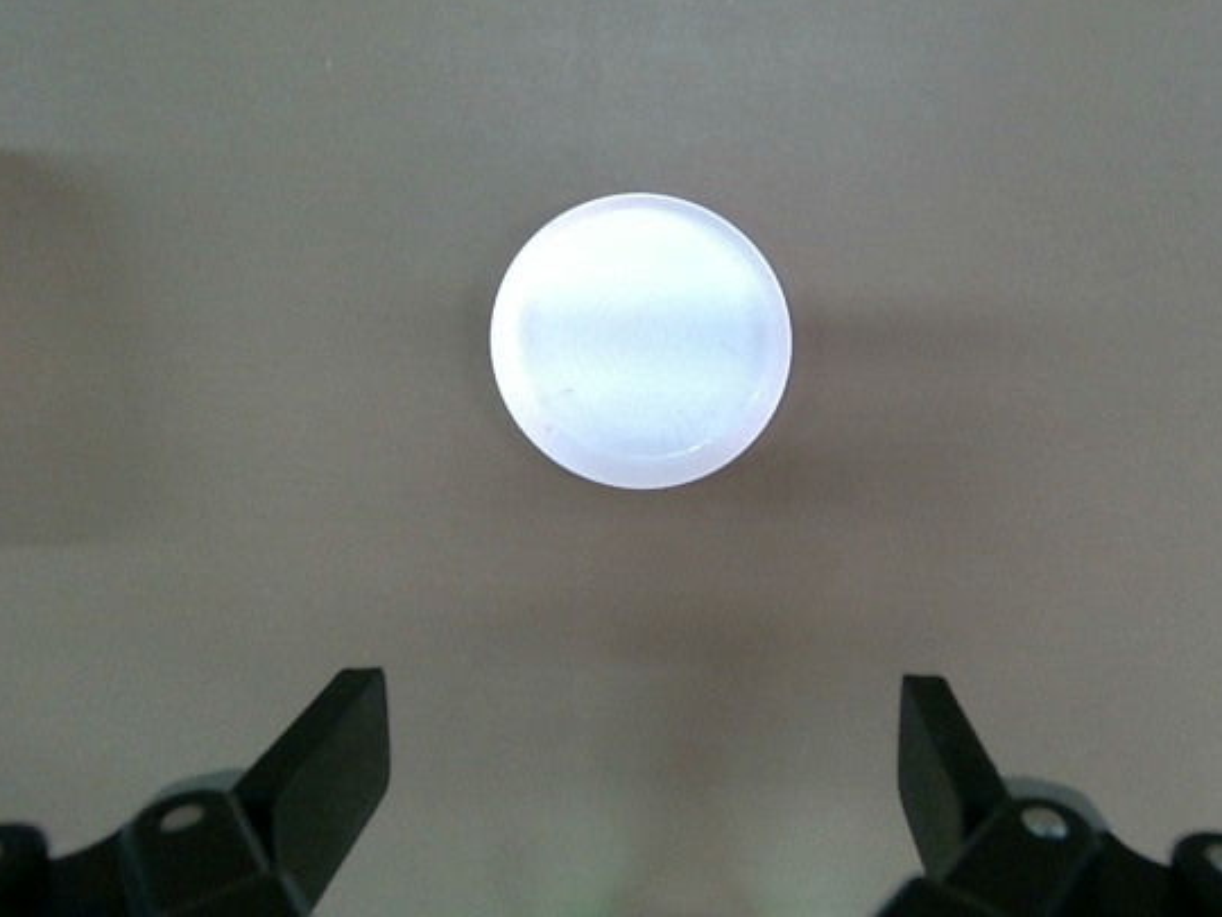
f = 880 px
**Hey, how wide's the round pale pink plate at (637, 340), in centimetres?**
It's about 18.6 centimetres across.

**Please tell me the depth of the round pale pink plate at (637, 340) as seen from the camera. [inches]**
The camera is 21.8 inches from the round pale pink plate at (637, 340).

